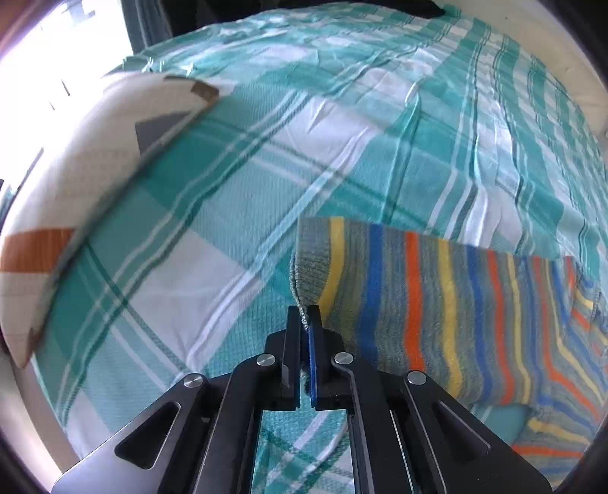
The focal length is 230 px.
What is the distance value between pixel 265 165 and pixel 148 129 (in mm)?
120

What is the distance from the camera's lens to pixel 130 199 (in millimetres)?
165

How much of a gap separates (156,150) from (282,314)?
0.604 ft

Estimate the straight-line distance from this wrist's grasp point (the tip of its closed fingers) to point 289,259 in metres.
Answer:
0.033

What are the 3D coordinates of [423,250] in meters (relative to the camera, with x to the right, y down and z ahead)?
(0.081, -0.001, 0.141)

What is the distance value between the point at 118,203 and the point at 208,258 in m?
0.118

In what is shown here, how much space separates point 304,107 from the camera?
0.637ft

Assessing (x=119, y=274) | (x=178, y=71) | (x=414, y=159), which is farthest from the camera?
(x=178, y=71)

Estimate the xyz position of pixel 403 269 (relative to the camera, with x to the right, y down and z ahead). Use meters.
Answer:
(0.064, 0.011, 0.136)

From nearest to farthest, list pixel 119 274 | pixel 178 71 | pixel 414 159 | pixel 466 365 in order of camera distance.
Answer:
1. pixel 466 365
2. pixel 119 274
3. pixel 414 159
4. pixel 178 71

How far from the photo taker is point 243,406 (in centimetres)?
5.4

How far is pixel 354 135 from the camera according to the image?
0.579 feet

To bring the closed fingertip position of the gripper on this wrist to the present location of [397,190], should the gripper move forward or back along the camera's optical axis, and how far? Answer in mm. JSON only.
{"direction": "forward", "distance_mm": 27}

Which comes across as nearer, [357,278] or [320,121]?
[357,278]

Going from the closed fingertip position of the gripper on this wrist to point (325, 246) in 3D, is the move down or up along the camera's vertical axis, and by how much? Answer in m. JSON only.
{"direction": "up", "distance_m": 0.038}

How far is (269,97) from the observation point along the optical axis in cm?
20.4

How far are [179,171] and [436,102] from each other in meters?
0.319

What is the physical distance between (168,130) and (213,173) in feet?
0.245

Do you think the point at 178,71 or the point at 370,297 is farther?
the point at 178,71

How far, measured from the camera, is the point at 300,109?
19.3 centimetres

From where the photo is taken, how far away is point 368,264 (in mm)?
136

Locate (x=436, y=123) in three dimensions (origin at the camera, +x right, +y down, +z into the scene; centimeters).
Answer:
(15.2, -14.5, 20.4)

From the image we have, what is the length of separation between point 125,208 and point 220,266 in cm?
11.5

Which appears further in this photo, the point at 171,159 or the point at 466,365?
the point at 171,159

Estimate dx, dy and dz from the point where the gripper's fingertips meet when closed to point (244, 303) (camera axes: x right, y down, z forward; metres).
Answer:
(-0.033, -0.005, 0.002)

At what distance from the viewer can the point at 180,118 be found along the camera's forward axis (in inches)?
6.94

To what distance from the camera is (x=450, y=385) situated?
0.105 meters
